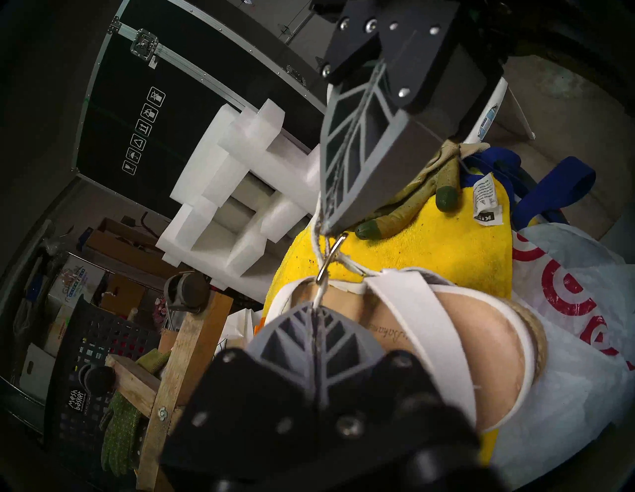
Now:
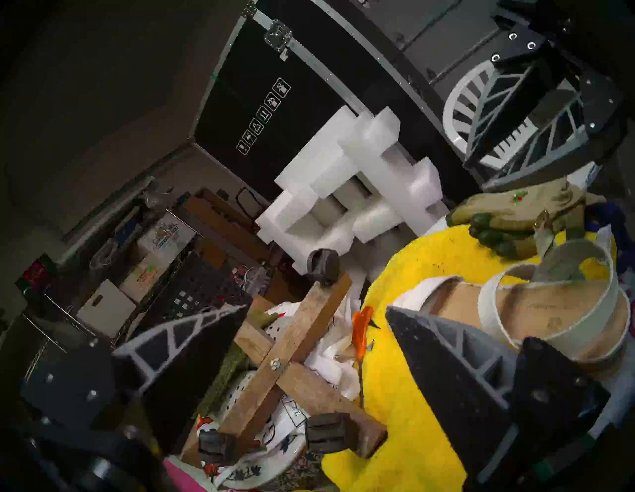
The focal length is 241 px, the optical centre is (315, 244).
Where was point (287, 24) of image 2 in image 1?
[152, 31]
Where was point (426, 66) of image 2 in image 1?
[314, 55]
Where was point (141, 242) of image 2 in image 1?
[51, 295]
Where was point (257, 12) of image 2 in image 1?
[122, 26]
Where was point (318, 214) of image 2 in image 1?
[225, 222]
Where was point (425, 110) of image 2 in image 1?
[308, 97]
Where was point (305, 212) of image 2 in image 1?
[206, 224]
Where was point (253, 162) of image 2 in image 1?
[145, 181]
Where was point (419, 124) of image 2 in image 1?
[305, 111]
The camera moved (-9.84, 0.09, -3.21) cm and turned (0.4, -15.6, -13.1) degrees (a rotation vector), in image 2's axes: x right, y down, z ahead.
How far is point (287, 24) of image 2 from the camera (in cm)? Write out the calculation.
Match in image 1: (152, 31)
Lens distortion: too large to triangulate
Depth ~ 84.4 cm
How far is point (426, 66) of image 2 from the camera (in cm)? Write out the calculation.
Match in image 1: (314, 55)
Lens distortion: too large to triangulate
Depth ~ 229.0 cm
